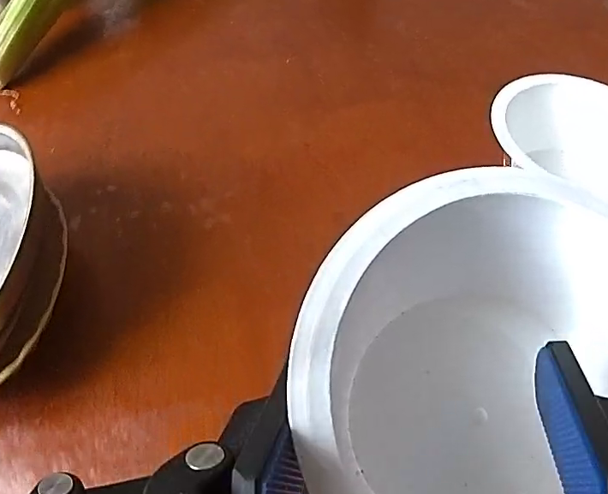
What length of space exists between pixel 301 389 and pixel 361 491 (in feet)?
0.074

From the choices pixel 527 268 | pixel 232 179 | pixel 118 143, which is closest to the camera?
pixel 527 268

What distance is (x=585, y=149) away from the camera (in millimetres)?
275

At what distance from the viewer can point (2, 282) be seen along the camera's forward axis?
197mm

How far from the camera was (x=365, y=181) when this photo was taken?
11.72 inches

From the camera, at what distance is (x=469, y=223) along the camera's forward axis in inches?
4.83

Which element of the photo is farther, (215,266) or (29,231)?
(215,266)

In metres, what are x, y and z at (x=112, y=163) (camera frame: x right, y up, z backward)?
(-0.125, 0.051, -0.320)

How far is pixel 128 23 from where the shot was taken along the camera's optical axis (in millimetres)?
438

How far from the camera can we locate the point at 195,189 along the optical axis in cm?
30.0

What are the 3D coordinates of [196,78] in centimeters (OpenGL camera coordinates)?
(-8.4, 12.1, -37.2)

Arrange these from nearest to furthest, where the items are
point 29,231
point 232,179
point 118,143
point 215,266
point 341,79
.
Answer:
point 29,231 < point 215,266 < point 232,179 < point 118,143 < point 341,79

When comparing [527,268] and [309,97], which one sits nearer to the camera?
[527,268]

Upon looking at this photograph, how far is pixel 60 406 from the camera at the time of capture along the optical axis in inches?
8.68

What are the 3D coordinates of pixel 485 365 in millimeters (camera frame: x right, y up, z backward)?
(50, -34, -139)

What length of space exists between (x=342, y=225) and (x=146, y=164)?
0.132 meters

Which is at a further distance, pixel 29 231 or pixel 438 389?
pixel 29 231

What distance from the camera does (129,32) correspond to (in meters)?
0.426

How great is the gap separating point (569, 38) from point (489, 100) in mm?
150

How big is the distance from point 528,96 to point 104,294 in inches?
9.85

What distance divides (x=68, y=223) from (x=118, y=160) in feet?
0.179

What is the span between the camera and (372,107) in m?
0.340

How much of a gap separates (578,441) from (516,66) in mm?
362
